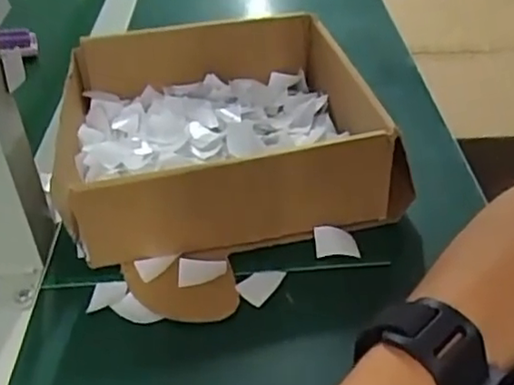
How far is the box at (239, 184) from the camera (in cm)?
47.5
